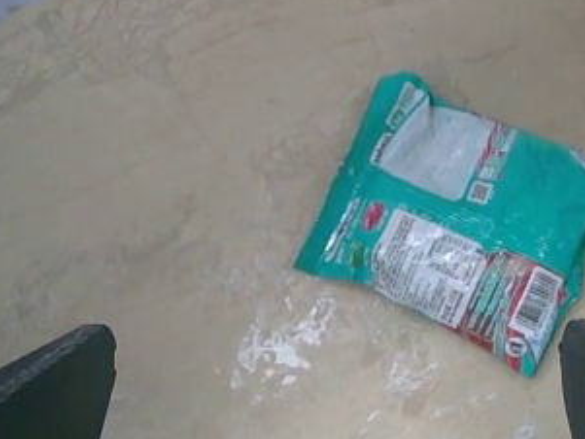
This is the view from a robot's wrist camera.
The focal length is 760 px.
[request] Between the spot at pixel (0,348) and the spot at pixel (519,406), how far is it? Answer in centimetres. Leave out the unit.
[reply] 33.2
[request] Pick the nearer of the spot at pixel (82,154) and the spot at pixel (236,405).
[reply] spot at pixel (236,405)
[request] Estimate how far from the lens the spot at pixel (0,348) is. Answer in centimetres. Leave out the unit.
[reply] 51.3
